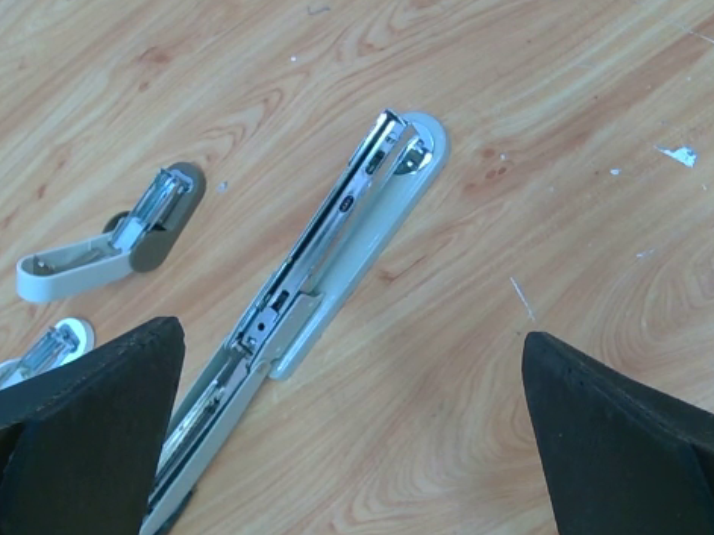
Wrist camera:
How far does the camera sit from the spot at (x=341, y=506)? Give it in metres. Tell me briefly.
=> It's about 0.282 m away.
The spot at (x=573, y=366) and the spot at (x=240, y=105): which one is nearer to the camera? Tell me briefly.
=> The spot at (x=573, y=366), I think.
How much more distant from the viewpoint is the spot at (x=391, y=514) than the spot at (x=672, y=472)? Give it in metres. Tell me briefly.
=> Around 0.196 m, I think.
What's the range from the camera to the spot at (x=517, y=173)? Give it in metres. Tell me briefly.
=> Close to 0.284 m.
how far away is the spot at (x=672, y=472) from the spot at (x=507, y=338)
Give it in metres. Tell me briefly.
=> Somewhere around 0.196 m.
